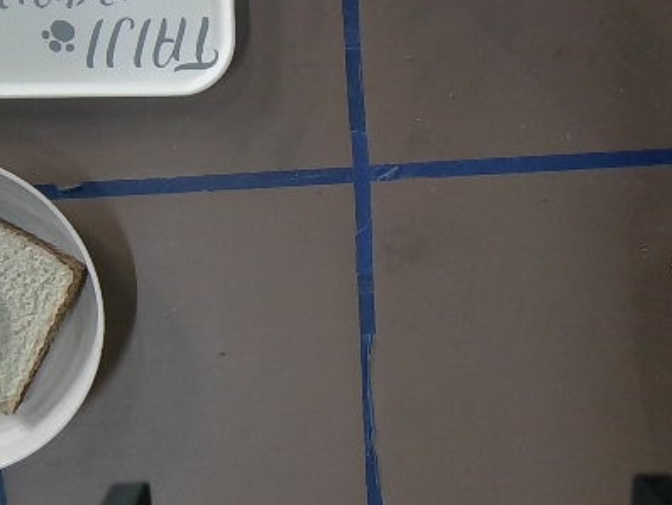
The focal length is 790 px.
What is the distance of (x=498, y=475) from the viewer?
51.4 cm

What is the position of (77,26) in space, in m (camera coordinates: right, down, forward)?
(-0.157, -0.137, 0.471)

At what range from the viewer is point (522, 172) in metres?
0.486

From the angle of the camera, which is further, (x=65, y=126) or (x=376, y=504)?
(x=376, y=504)

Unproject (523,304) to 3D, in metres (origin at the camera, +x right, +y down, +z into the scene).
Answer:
(0.118, 0.032, 0.498)

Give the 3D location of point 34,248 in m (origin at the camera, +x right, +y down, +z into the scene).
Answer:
(-0.179, -0.003, 0.467)

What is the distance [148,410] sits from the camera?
508 mm

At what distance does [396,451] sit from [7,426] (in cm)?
24.7

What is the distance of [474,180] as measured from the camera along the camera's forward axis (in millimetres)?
486

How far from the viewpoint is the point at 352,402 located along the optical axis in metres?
0.508

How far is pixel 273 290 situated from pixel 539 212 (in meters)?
0.173

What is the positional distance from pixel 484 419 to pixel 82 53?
1.114ft

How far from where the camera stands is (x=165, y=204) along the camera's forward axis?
48.8cm

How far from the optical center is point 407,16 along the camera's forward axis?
0.471 m

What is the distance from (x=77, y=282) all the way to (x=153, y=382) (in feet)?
0.274

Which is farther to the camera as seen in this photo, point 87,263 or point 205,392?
point 205,392

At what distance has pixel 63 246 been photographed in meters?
0.475

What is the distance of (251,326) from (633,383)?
0.804ft

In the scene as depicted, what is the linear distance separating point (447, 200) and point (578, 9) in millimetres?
139

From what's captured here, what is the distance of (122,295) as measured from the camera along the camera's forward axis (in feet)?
1.628
